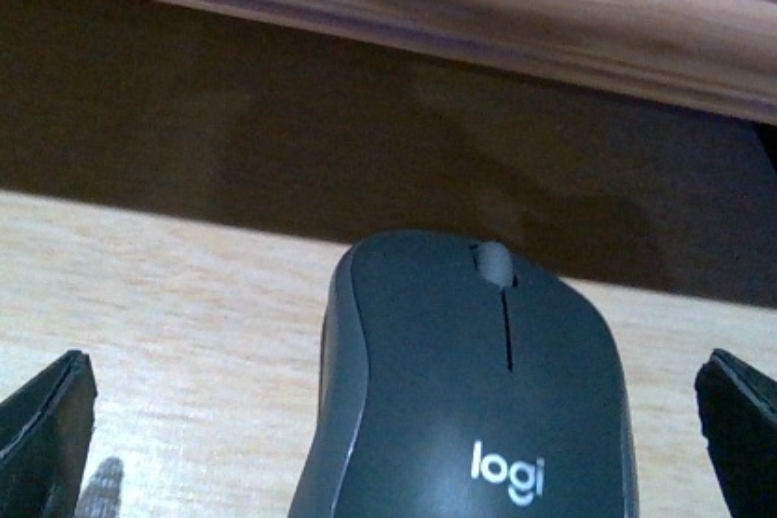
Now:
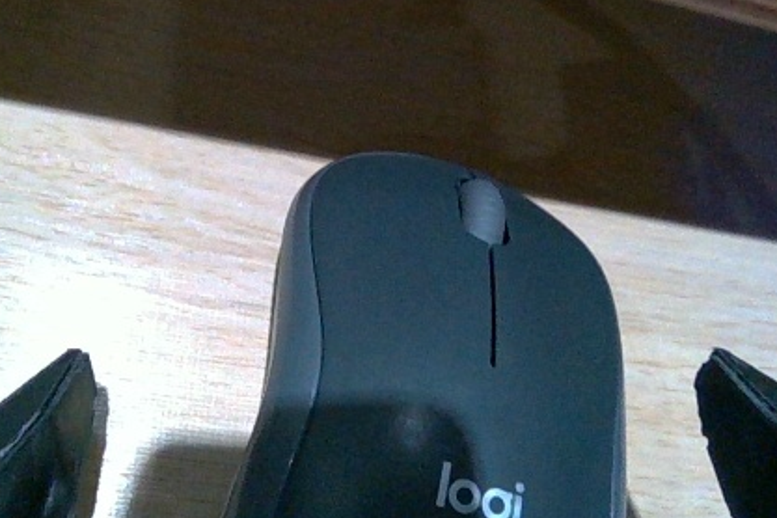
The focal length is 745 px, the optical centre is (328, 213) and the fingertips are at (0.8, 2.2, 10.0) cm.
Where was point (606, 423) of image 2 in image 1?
[613, 421]
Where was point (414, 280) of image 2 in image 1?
[441, 314]
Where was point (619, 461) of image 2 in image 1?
[627, 456]
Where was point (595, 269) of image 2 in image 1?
[594, 311]
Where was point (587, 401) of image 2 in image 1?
[595, 404]
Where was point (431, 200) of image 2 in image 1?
[451, 257]
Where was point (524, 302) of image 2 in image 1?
[533, 328]
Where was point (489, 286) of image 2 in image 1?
[502, 315]
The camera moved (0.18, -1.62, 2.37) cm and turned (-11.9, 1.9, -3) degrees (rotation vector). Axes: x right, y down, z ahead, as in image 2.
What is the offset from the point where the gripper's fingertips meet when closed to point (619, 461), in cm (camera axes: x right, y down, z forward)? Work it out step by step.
Match in image 1: (627, 456)
Lens distortion: small
Without the rotation = (627, 456) rotated by (11.9, -1.9, 3) degrees = (577, 305)
Shift in y = 305 - 461 = -156 px
Pixels from centre = 305 - 213 = 92 px
Depth = (focal length · move down - pixels from centre · move ahead) / shift = (745 · (-1.62) - 92 · 2.37) / (-156) = (-1206.9 - 218.04) / (-156) = -1424.94 / (-156) = 9.1 cm
Right of the camera = (x - centre x) · depth / focal length = (619 - 328) · 9.1 / 745 = 3.6 cm
Down from the camera = (y - centre y) · depth / focal length = (461 - 213) · 9.1 / 745 = 3.0 cm
From the fingertips = (right, down, depth) - fingertips = (3.6, 3.0, 9.1) - (0.8, 2.2, 10.0) = (2.8, 0.8, -0.9) cm
Would closing now pinch that exact spot? maybe
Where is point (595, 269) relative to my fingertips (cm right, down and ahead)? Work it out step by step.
Match in image 1: (594, 311)
Lens distortion: small
Without the rotation = (594, 311) rotated by (11.9, -1.9, 3) degrees = (563, 168)
Shift in y = 168 - 269 = -101 px
Pixels from centre = 168 - 213 = -45 px
Depth = (focal length · move down - pixels from centre · move ahead) / shift = (745 · (-1.62) - (-45) · 2.37) / (-101) = (-1206.9 - (-106.65)) / (-101) = -1100.25 / (-101) = 10.9 cm
Right of the camera = (x - centre x) · depth / focal length = (595 - 328) · 10.9 / 745 = 3.9 cm
Down from the camera = (y - centre y) · depth / focal length = (269 - 213) · 10.9 / 745 = 0.8 cm
From the fingertips = (right, down, depth) - fingertips = (3.9, 0.8, 10.9) - (0.8, 2.2, 10.0) = (3.1, -1.4, 0.9) cm
Would closing now pinch that exact spot? maybe
